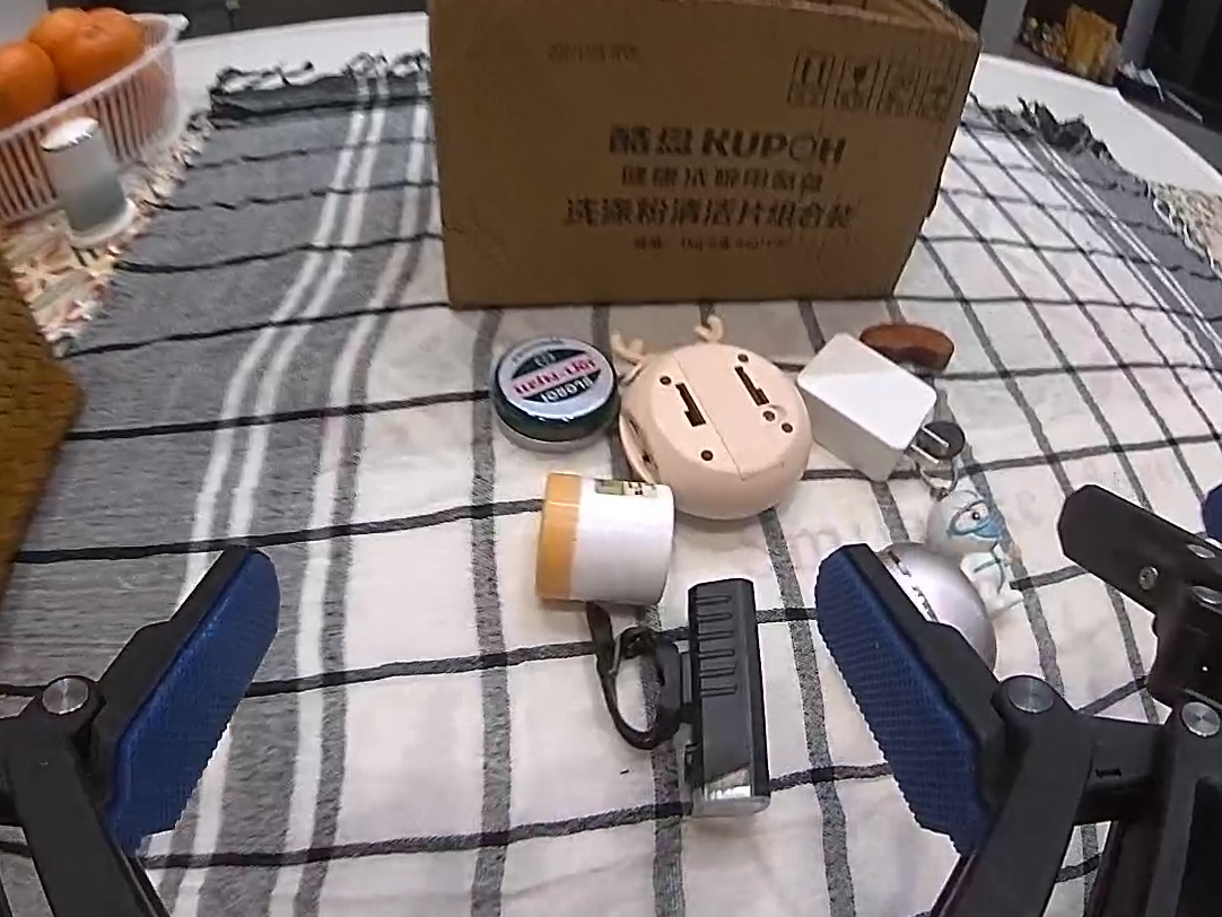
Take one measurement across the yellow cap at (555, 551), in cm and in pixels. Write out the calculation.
Physical size ~ 3.9 cm
Opposite edges: (551, 598), (564, 473)
Size in pixels = sqrt((564 - 551)**2 + (598 - 473)**2) = 126 px
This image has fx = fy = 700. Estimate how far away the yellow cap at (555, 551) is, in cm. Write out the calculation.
Distance = focal length * physical size / size in pixels = 700 * 3.9 / 126 = 21.7 cm
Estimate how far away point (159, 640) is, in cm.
7.6
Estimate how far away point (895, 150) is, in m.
0.27
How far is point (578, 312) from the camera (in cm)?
32.4
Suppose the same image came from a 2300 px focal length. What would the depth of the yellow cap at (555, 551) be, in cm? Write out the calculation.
Distance = focal length * physical size / size in pixels = 2300 * 3.9 / 126 = 71.2 cm
